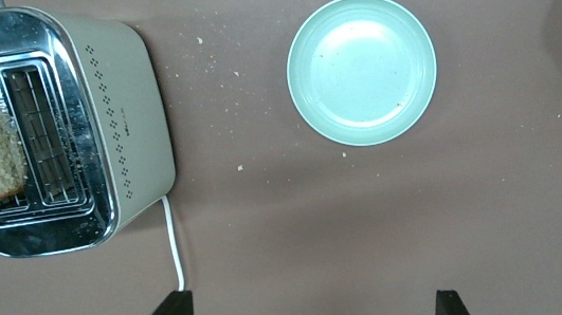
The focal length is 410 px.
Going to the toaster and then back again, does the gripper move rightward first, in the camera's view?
no
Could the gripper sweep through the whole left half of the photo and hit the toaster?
yes
